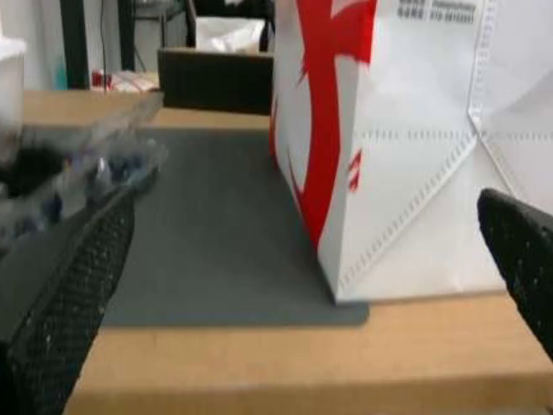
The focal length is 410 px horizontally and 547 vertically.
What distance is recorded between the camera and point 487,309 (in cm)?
30.3

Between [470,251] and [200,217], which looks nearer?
[470,251]

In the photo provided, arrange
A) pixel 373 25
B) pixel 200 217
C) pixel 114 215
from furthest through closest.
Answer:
pixel 200 217, pixel 373 25, pixel 114 215

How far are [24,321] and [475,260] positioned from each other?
0.305m

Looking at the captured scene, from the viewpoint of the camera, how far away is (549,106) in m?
0.282

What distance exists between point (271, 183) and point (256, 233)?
0.330ft

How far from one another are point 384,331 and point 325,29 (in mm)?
160

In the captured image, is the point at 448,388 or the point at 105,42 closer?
the point at 448,388

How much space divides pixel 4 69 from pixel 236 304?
0.401 meters

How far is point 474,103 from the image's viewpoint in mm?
274

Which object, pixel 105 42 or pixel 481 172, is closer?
pixel 481 172

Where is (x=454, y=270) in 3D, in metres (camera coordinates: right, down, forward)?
(0.131, 0.035, 0.306)

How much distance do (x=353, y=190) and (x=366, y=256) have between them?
40mm

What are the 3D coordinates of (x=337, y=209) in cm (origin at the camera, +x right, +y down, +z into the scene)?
(4.2, 0.1, 28.8)

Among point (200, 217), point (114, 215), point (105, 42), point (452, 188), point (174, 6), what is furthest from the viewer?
point (174, 6)

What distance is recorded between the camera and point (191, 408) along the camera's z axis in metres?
0.238

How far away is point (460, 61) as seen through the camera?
26.3cm

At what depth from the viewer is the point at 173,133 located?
60.7cm

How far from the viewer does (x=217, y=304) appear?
29.6cm

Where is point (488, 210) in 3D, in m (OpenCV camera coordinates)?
(0.058, 0.001, 0.114)

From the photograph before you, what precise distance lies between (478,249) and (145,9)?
177.0 centimetres

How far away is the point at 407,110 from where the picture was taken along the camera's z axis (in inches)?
10.37

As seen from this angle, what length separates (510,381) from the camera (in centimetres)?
25.2
